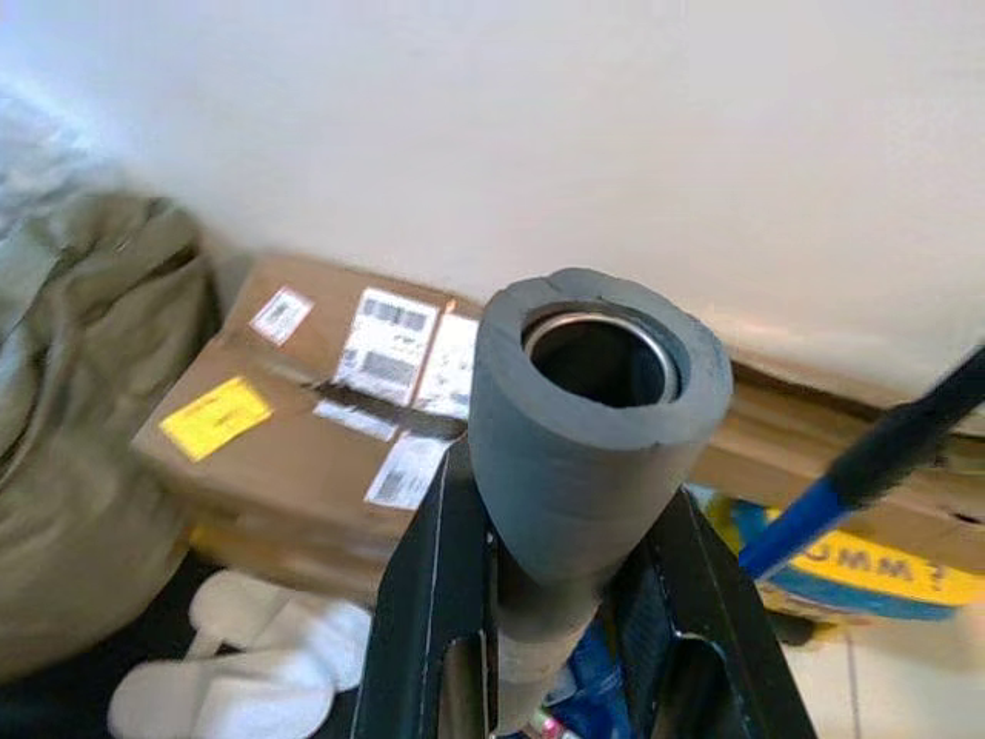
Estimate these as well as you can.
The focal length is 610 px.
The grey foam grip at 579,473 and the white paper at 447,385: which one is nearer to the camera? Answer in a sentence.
Of the grey foam grip at 579,473 and the white paper at 447,385, the lower depth value goes to the grey foam grip.
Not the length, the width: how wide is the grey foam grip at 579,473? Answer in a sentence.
The width of the grey foam grip at 579,473 is 25 mm.
